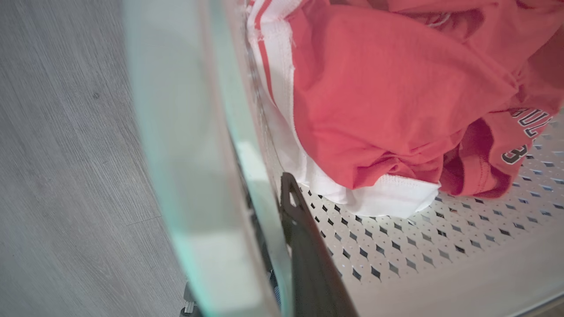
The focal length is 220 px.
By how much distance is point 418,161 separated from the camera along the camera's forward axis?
0.181 m

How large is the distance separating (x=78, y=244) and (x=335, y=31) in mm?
563

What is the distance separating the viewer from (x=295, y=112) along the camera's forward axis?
130 mm

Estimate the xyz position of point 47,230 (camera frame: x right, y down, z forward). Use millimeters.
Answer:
(-441, 147, 381)

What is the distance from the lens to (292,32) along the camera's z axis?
0.125 m

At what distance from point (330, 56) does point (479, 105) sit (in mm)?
106

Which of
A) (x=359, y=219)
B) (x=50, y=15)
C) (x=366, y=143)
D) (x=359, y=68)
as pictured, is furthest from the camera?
(x=50, y=15)

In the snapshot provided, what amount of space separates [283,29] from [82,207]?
47.8cm

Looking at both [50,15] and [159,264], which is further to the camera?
[159,264]

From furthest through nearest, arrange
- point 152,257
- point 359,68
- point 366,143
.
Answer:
point 152,257
point 366,143
point 359,68

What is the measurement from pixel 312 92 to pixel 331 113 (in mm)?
20

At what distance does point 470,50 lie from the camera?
128 mm

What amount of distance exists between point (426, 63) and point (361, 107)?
4.8 cm

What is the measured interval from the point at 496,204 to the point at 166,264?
1.738 feet

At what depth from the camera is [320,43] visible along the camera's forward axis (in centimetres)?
12.5

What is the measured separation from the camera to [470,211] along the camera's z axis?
190mm

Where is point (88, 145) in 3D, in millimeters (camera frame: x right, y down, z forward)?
(-323, -13, 350)

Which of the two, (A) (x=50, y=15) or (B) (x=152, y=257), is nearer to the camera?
(A) (x=50, y=15)

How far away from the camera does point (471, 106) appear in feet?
0.454

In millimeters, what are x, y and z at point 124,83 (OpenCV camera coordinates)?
(-248, -108, 332)

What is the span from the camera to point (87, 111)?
1.099ft

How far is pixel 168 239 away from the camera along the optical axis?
0.417 metres

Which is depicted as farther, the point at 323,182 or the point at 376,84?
the point at 323,182
